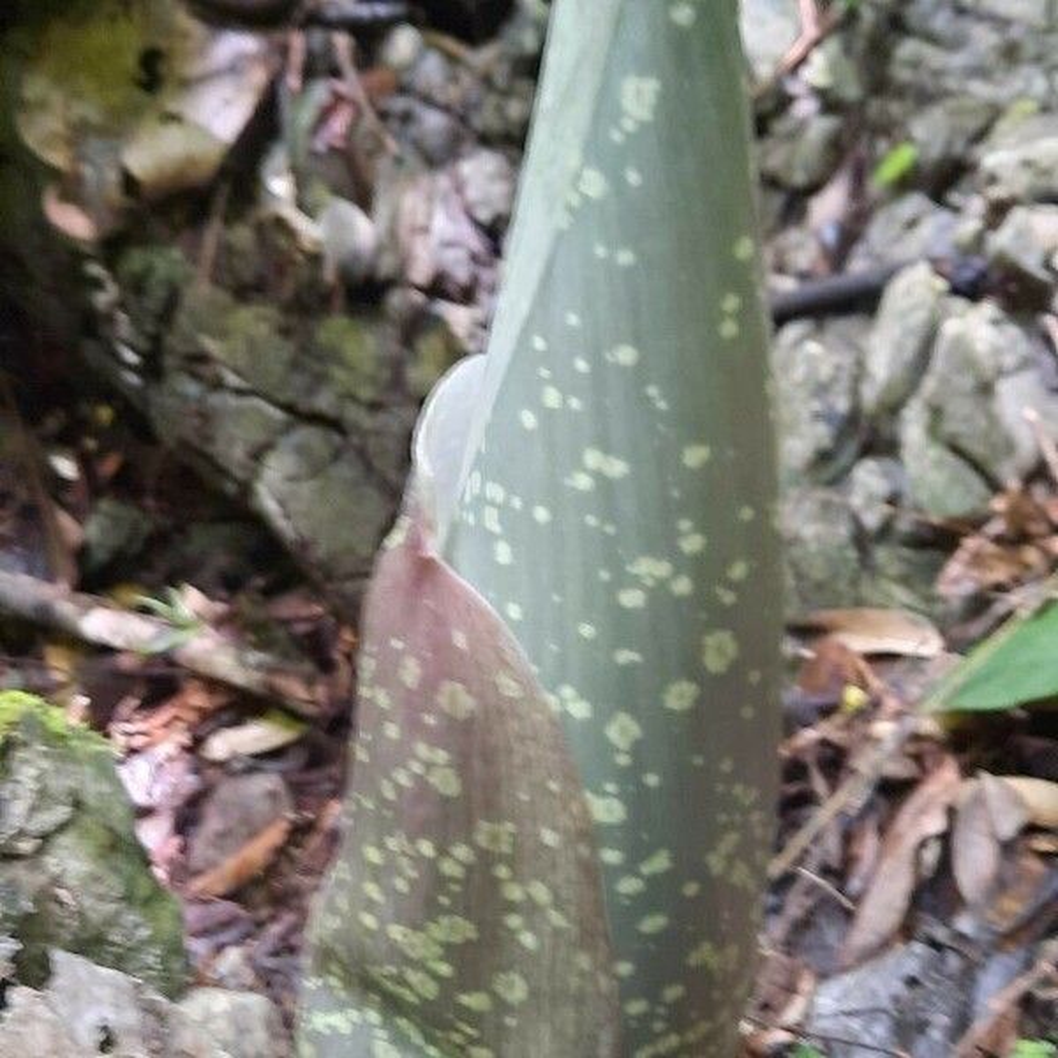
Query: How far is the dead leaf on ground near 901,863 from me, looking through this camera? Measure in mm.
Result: Maybe 706 mm.
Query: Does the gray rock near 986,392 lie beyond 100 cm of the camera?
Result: no
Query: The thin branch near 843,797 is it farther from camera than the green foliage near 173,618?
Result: no
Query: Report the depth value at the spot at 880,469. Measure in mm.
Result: I'd say 836 mm.
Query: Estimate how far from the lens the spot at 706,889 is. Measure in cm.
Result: 54.1 cm.
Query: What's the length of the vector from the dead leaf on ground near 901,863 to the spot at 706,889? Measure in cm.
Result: Close to 18.5 cm.
